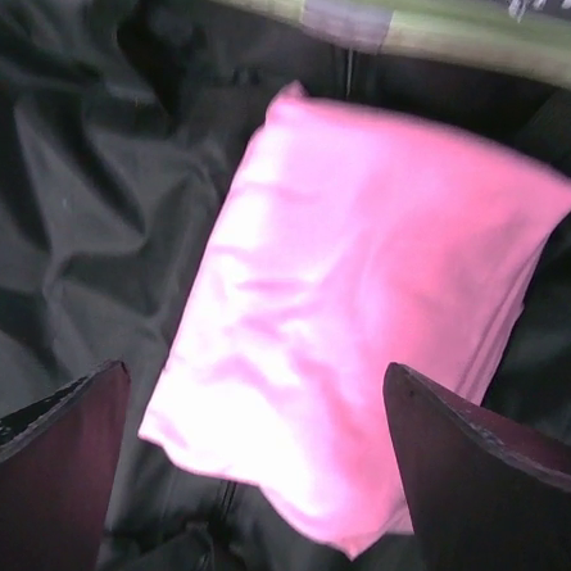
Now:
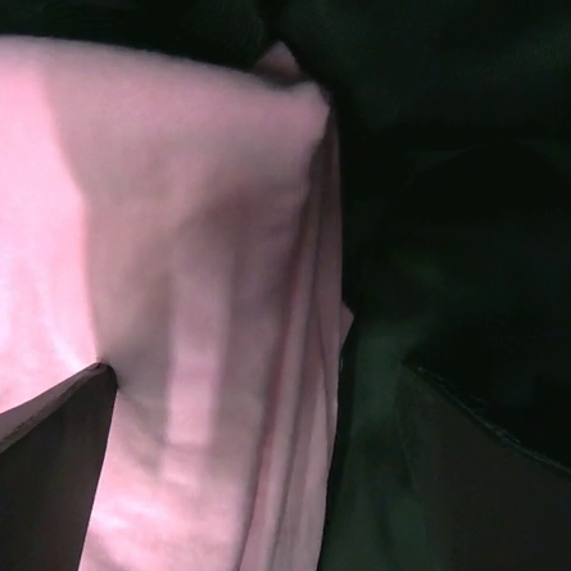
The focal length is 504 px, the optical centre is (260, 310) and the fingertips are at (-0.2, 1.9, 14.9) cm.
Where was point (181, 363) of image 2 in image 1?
[446, 303]
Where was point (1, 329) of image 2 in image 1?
[326, 268]
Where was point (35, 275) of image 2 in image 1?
[375, 241]
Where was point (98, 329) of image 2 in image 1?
[405, 275]
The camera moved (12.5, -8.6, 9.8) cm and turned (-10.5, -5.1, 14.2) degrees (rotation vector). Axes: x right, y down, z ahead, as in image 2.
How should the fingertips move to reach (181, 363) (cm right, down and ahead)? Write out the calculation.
Match in image 1: (446, 303)
Lens distortion: small
Without the rotation = (446, 303) rotated by (10.5, 5.1, -14.2) degrees = (485, 153)
Shift in x = 485 − 181 = 304 px
Pixels from centre = 485 − 260 = 225 px
Depth = (focal length × move right − pixels from centre × move ahead) / shift = (504 × 12.5 − 225 × 9.8) / 304 = (6300 − 2205) / 304 = 4095 / 304 = 13.5 cm
Right of the camera = (x − centre x) × depth / focal length = (181 − 260) × 13.5 / 504 = -2.1 cm
Down from the camera = (y − centre y) × depth / focal length = (363 − 310) × 13.5 / 504 = 1.4 cm
From the fingertips = (right, down, depth) − fingertips = (-2.1, 1.4, 13.5) − (-0.2, 1.9, 14.9) = (-1.9, -0.5, -1.4) cm
If I closed now, would that point be between the fingertips? maybe
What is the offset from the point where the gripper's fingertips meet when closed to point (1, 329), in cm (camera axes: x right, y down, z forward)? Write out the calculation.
Match in image 1: (326, 268)
Lens distortion: small
Without the rotation = (326, 268) rotated by (10.5, 5.1, -14.2) degrees = (350, 150)
Shift in x = 350 − 1 = 349 px
Pixels from centre = 350 − 260 = 90 px
Depth = (focal length × move right − pixels from centre × move ahead) / shift = (504 × 12.5 − 90 × 9.8) / 349 = (6300 − 882) / 349 = 5418 / 349 = 15.5 cm
Right of the camera = (x − centre x) × depth / focal length = (1 − 260) × 15.5 / 504 = -8.0 cm
Down from the camera = (y − centre y) × depth / focal length = (329 − 310) × 15.5 / 504 = 0.6 cm
From the fingertips = (right, down, depth) − fingertips = (-8.0, 0.6, 15.5) − (-0.2, 1.9, 14.9) = (-7.8, -1.3, 0.6) cm
If I closed now, would that point be between the fingertips? no
